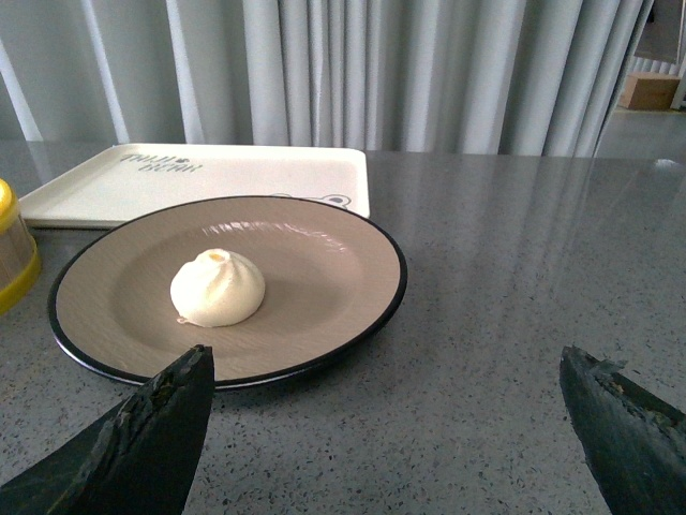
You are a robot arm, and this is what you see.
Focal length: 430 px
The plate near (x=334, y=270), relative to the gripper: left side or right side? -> Left, I think.
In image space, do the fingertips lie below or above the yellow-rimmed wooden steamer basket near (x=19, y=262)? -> The fingertips appear below the yellow-rimmed wooden steamer basket near (x=19, y=262) in the camera image.
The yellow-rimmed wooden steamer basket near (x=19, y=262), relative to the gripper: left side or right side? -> Left, I think.
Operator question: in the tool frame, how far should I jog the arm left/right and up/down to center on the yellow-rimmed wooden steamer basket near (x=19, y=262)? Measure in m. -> Shift 0.260m to the left and 0.094m down.
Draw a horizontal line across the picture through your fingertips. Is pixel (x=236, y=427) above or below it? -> In the picture, pixel (x=236, y=427) is below the fingertips.
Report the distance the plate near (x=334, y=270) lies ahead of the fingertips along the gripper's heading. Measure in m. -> Something like 0.199m.
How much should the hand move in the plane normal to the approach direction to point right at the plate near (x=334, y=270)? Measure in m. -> Move the gripper 0.015m to the left and 0.096m down.
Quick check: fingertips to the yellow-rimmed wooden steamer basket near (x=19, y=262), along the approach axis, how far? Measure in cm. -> Approx. 20.8cm.
